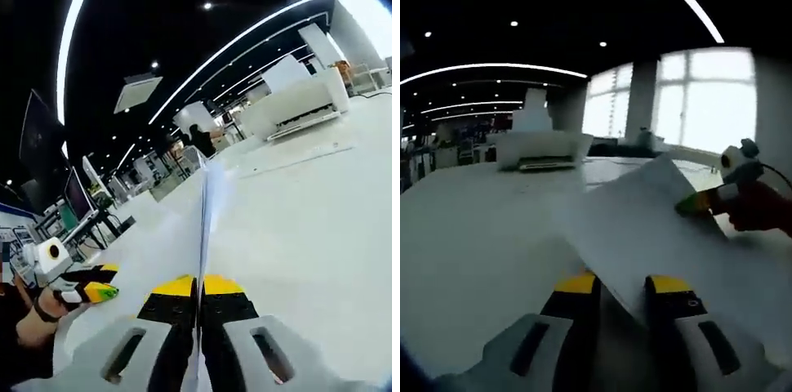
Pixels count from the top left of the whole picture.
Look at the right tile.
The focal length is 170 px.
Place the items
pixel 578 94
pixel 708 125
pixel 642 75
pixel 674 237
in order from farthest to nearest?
pixel 578 94, pixel 642 75, pixel 708 125, pixel 674 237

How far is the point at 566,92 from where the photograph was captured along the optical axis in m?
5.217

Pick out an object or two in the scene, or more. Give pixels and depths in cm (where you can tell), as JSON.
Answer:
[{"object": "white table", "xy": [465, 237]}, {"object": "white printer", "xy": [539, 147], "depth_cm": 66.6}]

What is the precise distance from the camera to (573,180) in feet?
1.650

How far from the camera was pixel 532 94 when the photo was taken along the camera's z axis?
4737mm

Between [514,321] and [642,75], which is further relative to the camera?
[642,75]

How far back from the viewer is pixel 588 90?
4248mm

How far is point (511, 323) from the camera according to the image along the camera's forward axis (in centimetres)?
9.2

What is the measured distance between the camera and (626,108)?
126.81 inches

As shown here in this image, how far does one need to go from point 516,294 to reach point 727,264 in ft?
0.764

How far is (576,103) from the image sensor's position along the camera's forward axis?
475.5 centimetres

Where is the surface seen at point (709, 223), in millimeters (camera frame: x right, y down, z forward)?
(173, 44, 222)

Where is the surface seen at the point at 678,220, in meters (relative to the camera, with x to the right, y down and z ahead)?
(0.113, 0.034, 0.217)

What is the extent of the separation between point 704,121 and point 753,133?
2.547ft

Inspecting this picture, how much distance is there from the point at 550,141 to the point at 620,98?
3.315 meters

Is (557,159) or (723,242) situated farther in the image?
(557,159)

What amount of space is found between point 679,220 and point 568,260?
0.155 m

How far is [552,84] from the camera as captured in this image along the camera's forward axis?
4.630 m
